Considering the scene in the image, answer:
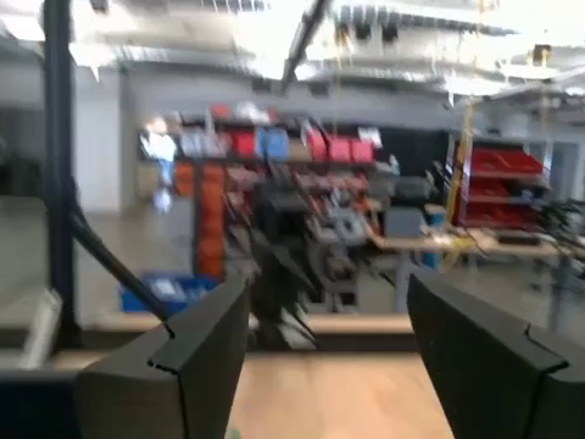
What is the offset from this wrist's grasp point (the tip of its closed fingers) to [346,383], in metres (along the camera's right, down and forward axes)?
(0.078, 0.246, 0.525)

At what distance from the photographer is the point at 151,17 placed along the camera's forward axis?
4124 mm

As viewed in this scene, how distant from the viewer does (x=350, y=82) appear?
495.9cm

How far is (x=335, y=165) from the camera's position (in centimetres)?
225.2

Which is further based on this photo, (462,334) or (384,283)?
(384,283)

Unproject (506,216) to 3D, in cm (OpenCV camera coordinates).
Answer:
(240.6, -3.4, 443.3)

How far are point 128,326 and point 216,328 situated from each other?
0.775 meters

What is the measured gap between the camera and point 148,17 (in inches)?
162.48

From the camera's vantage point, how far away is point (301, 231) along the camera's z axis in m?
0.520

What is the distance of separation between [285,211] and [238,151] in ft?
6.262

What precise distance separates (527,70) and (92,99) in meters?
5.238

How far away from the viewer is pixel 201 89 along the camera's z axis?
193.09 inches

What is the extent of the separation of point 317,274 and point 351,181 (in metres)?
1.885

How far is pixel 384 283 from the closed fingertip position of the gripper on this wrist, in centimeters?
379.3

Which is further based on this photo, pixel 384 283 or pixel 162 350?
pixel 384 283

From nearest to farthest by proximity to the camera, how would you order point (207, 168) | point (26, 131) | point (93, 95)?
point (207, 168)
point (26, 131)
point (93, 95)

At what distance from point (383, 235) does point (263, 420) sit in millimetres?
1920

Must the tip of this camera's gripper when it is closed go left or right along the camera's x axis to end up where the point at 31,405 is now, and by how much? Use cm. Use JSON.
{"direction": "left", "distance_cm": 3.4}

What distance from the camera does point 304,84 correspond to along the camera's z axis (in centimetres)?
495.1

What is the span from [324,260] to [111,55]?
16.529 ft

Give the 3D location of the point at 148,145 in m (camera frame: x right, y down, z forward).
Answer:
(-1.819, -0.927, 4.944)

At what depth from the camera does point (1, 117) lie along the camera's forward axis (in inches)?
171.53

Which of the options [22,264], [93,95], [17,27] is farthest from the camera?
[93,95]

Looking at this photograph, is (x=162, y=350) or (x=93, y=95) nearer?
(x=162, y=350)

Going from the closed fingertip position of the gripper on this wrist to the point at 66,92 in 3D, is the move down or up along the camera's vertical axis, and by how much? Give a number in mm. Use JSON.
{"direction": "up", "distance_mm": 224}

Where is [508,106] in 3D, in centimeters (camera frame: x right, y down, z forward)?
(267.1, -139.2, 486.7)

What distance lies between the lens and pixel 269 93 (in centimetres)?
495.3
